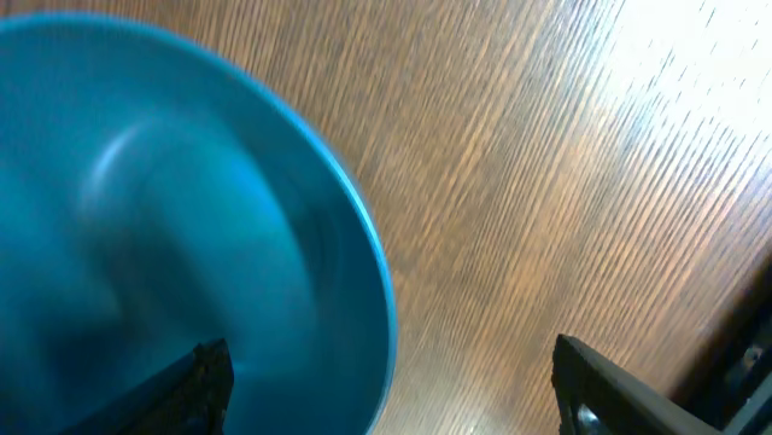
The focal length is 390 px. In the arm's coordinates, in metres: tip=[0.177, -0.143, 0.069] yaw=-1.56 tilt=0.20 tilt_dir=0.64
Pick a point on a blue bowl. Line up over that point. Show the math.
Blue bowl: at (188, 237)
Spot straight below the gripper: (404, 247)
Gap right in the picture ≈ -0.098 m
Gap up in the picture ≈ 0.002 m
Picture right, in the arm's axes = (cos(yaw), sin(yaw)) = (cos(-1.56), sin(-1.56)) = (0.011, -1.000)
Picture up, in the arm's axes = (-sin(yaw), cos(yaw)) = (1.000, 0.011)
Move = gap right × picture right + gap up × picture up = -0.098 × (0.011, -1.000) + 0.002 × (1.000, 0.011) = (0.001, 0.098) m
New position = tip + move = (0.177, -0.143) + (0.001, 0.098) = (0.178, -0.045) m
Distance to move = √(0.001² + 0.098²) = 0.098 m
Lined up already (within 0.02 m)? 0.098 ≥ 0.02, so no
